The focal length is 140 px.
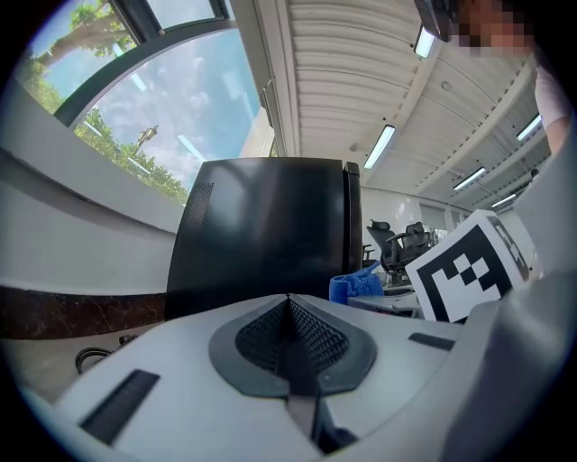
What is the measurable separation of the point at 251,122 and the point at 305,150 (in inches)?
71.37

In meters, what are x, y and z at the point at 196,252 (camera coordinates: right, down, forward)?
(-0.175, 0.046, 0.241)

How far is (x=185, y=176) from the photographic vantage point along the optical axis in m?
0.784

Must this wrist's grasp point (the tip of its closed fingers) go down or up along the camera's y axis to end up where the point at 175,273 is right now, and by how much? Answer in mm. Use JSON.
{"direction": "down", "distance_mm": 41}

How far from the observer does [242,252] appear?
0.231 metres

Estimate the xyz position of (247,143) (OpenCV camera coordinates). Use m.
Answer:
(-0.478, -1.065, 1.516)

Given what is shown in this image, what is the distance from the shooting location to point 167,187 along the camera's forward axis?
0.668 metres

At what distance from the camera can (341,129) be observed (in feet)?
7.421

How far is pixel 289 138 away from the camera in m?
2.399

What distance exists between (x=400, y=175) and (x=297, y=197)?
4.393m

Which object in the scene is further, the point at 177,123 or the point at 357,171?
the point at 177,123

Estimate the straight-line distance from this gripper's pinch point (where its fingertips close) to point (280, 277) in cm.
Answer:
10.7

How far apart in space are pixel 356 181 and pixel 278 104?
2.408 m

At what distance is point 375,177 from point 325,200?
4.180 metres

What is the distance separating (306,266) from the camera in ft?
0.696

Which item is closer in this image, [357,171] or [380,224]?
[357,171]

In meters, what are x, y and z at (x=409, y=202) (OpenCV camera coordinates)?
(3.897, -0.839, 3.404)

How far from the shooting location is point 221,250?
0.776 feet

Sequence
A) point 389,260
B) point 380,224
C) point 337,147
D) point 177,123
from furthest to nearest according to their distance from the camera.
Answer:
point 337,147 > point 380,224 > point 389,260 > point 177,123

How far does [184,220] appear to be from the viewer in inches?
10.36

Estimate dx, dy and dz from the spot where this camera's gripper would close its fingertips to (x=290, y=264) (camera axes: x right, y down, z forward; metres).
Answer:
(0.000, 0.004, 0.106)

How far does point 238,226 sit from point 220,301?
0.140m

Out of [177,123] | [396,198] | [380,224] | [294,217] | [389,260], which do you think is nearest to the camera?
[294,217]

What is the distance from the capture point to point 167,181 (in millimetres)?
657

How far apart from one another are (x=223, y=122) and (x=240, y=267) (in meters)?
1.402

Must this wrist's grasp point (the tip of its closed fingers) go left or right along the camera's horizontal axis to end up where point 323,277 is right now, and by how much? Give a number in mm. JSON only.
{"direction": "right", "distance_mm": 51}

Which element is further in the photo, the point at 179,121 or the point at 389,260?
the point at 389,260
